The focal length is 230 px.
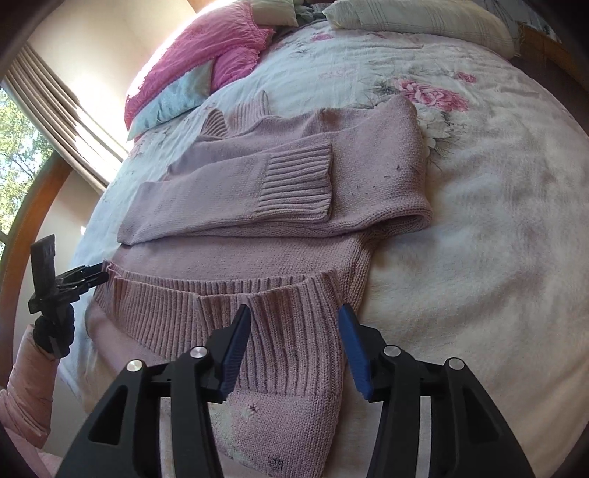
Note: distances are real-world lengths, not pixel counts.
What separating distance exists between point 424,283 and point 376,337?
0.07 metres

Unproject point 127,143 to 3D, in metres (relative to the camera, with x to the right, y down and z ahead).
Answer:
(-1.103, -0.714, 1.076)

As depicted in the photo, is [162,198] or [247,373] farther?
[162,198]

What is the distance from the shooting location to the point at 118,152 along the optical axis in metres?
1.02

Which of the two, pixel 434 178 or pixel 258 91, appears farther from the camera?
pixel 258 91

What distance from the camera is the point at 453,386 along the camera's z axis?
0.05m

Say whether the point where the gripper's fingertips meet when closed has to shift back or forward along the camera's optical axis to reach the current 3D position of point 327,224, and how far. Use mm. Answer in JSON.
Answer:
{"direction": "forward", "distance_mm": 53}

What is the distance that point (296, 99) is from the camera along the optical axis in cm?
32.3

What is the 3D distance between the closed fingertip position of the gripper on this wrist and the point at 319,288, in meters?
0.02

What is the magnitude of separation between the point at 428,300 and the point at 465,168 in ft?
0.45

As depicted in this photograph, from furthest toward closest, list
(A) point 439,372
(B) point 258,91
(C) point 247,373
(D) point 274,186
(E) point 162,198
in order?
(B) point 258,91 > (E) point 162,198 > (D) point 274,186 > (C) point 247,373 > (A) point 439,372

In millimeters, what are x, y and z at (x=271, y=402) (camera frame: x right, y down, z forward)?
(-15, 105, 132)

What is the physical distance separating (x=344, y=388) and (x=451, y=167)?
8.17 inches

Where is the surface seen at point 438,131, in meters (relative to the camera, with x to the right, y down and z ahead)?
(0.160, -0.133, 0.187)

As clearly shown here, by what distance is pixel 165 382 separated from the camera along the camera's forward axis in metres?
0.06

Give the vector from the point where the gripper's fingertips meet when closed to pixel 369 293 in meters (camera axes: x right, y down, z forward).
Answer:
(0.051, -0.008, 0.019)

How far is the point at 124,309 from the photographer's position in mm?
245

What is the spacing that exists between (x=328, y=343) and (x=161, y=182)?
426 millimetres

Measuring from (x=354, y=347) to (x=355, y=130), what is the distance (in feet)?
0.72

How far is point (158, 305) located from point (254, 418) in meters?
0.16

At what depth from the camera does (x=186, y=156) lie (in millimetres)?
370

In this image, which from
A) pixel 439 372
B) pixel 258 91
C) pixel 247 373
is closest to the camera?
pixel 439 372

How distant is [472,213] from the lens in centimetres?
14.0

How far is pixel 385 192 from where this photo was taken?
0.15 metres

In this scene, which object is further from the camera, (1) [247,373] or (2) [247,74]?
(2) [247,74]

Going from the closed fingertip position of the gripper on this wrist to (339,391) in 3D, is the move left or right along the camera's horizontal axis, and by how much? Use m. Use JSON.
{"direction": "right", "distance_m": 0.027}

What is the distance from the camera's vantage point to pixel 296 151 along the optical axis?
22.7 centimetres
